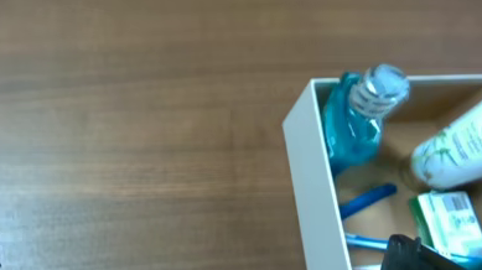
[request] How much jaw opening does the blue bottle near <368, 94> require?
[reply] around 52 mm
